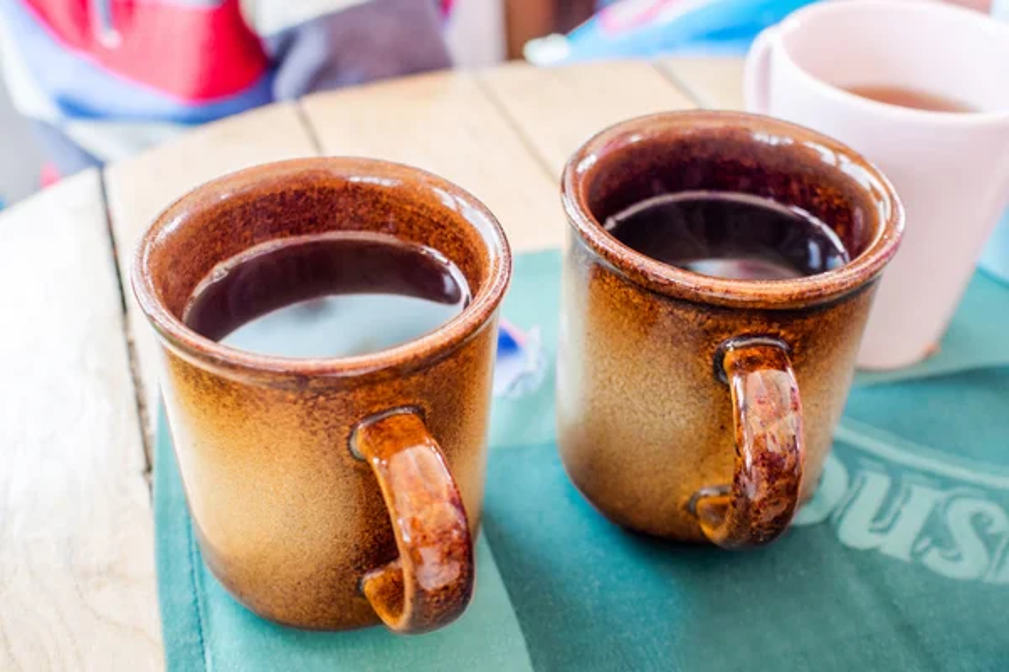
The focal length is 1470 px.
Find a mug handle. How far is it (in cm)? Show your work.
Position in the image: (416, 526)
Edge pixels: (397, 409), (433, 629)
Span in pixels = √((433 - 397)² + (629 - 409)²) = 223 px
True span ≈ 4.9 cm
Distance = focal length × true span / span in pixels = 1470 × 4.9 / 223 = 32.3 cm
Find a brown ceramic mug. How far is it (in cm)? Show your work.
Position in the image: (332, 427)
Edge pixels: (298, 162), (362, 625)
Span in pixels = √((362 - 298)² + (625 - 162)²) = 467 px
True span ≈ 11.2 cm
Distance = focal length × true span / span in pixels = 1470 × 11.2 / 467 = 35.3 cm
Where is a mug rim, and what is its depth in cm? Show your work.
Position in the image: (327, 365)
Edge pixels: (132, 281), (508, 267)
Span in pixels = √((508 - 132)² + (281 - 267)²) = 376 px
True span ≈ 8.6 cm
Distance = focal length × true span / span in pixels = 1470 × 8.6 / 376 = 33.6 cm
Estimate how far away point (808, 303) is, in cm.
35.3
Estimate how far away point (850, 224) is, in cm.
40.6
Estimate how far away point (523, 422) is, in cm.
46.1
